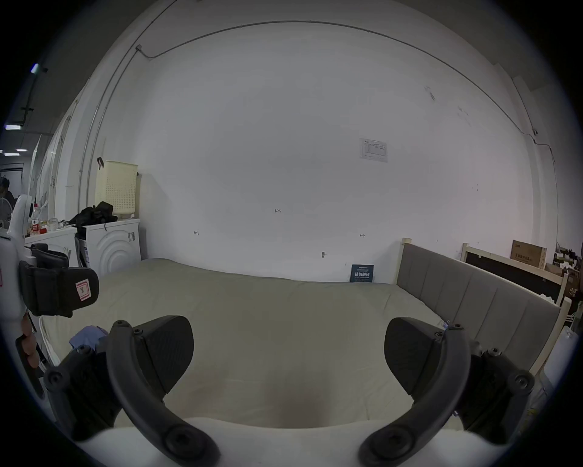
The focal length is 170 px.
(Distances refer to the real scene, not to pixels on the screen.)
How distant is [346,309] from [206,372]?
0.670 m

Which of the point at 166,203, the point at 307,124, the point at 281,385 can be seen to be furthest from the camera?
the point at 166,203

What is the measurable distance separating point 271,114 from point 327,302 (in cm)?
130.1

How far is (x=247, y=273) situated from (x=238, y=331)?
0.669 meters

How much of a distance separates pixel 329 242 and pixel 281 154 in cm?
69.9

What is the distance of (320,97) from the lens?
3.405 feet

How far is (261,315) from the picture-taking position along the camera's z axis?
27.37 inches

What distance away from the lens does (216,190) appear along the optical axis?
3.819ft

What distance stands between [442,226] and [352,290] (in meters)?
0.998

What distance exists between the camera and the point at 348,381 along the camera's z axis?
36.2 cm

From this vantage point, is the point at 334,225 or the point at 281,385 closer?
the point at 281,385

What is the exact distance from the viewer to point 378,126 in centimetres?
104.8

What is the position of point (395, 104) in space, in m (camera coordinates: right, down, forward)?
(0.864, -1.081, 0.999)

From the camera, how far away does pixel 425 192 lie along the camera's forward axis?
108.6 cm

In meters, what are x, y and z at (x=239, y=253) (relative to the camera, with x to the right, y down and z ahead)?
(-0.380, 0.141, 1.209)

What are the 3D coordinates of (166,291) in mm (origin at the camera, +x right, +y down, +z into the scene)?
(-667, 307, 735)

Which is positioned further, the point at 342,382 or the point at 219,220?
the point at 219,220

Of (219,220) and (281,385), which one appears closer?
(281,385)

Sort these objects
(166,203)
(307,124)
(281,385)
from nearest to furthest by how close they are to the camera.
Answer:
(281,385), (307,124), (166,203)

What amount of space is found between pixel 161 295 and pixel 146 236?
0.935 metres

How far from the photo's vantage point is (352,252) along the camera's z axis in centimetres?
117.4

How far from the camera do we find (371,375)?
36.9cm

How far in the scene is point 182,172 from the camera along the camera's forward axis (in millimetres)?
1161
